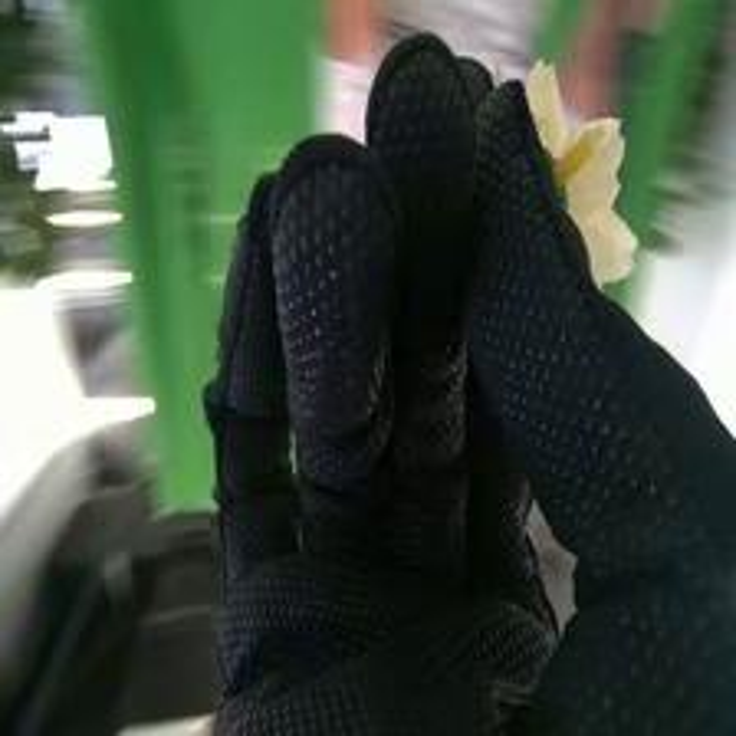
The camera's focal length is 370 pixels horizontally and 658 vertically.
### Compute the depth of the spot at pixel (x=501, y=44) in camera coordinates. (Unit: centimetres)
65.4 centimetres

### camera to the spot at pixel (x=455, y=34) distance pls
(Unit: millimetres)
632 millimetres

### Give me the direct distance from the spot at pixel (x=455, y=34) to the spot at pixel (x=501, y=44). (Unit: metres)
0.089 metres

